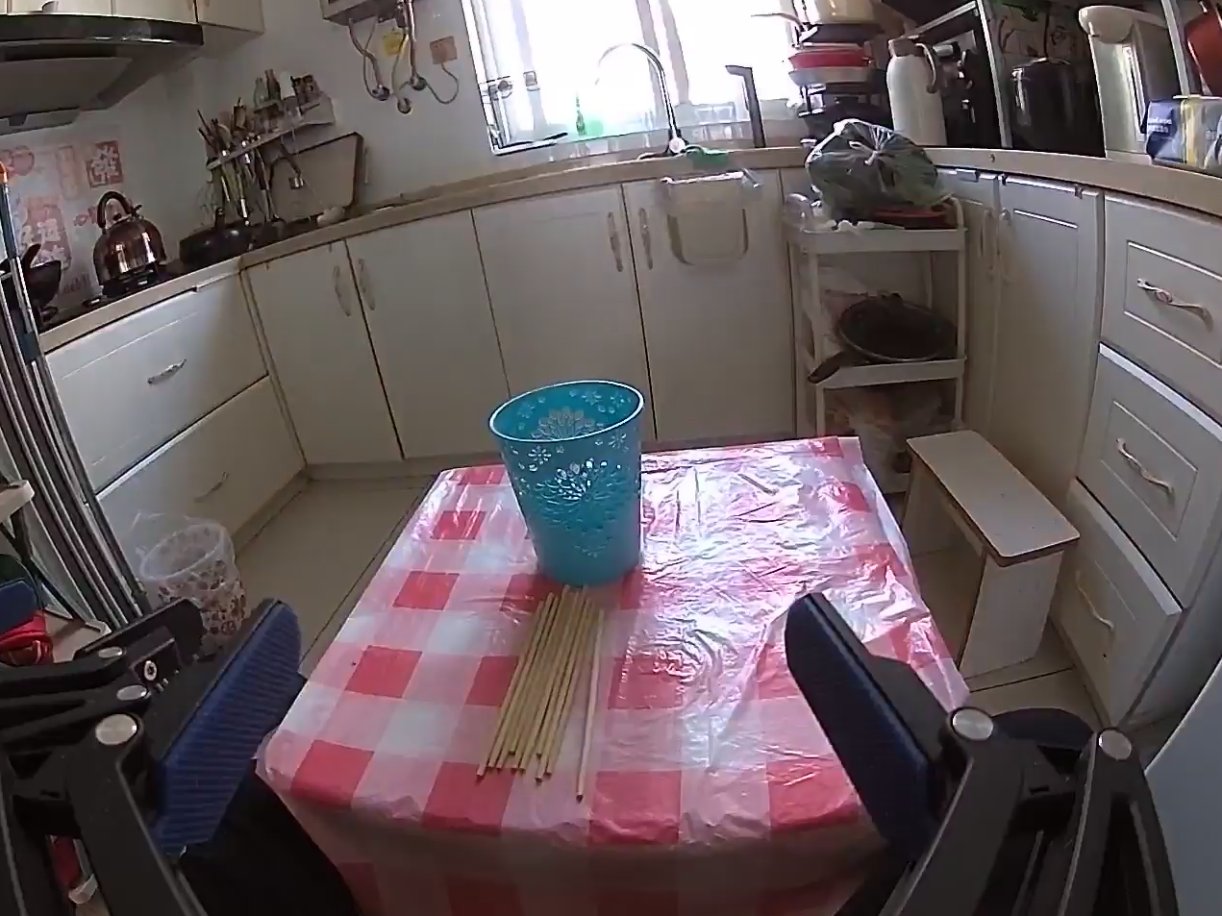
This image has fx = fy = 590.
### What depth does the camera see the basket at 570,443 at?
46.3 centimetres

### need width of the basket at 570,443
11.2 centimetres

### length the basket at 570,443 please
19.2 centimetres

